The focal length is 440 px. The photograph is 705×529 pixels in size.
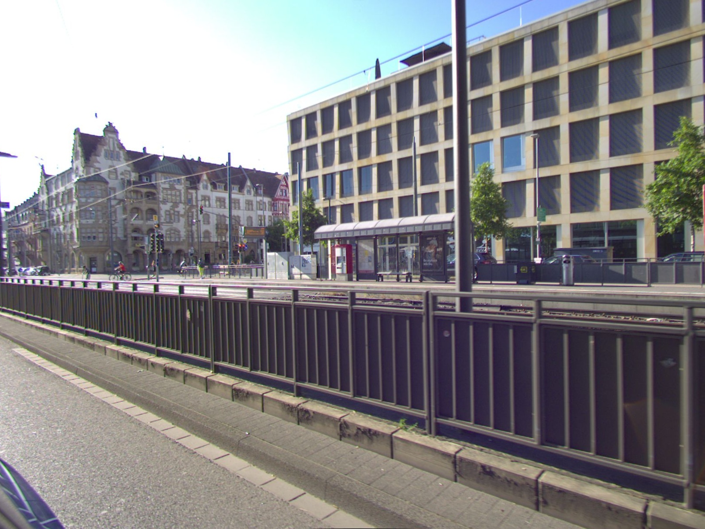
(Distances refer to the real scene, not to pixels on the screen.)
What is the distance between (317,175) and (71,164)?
53451mm

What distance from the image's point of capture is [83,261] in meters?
76.3

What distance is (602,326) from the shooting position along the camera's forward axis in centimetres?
918

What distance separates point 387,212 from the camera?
4516cm

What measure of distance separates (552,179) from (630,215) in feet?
20.4

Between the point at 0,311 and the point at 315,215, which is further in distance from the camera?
the point at 315,215

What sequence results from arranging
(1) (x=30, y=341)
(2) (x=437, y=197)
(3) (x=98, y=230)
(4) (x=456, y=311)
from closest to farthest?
1. (1) (x=30, y=341)
2. (4) (x=456, y=311)
3. (2) (x=437, y=197)
4. (3) (x=98, y=230)

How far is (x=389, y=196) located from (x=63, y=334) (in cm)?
3811

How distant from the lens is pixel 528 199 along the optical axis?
3501cm

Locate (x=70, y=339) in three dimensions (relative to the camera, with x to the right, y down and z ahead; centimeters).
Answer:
(-487, 126, 773)

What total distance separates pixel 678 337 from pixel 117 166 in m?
87.5

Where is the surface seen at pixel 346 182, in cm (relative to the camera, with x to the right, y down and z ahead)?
(-67, -888, 4886)

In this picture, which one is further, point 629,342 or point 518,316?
point 518,316

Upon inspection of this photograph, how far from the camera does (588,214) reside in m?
32.0

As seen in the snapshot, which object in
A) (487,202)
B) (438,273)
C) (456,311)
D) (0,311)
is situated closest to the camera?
(456,311)

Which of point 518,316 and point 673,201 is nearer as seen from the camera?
point 518,316

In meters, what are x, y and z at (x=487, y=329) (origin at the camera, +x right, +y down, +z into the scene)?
(2.00, 0.92, 6.45)

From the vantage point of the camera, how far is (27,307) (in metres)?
10.6

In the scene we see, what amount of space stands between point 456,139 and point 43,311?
394 inches

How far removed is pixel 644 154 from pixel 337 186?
2946cm

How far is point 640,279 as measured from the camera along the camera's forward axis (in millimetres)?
14788

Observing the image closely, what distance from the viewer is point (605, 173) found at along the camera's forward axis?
31285 mm

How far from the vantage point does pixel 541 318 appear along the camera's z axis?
34.2 feet
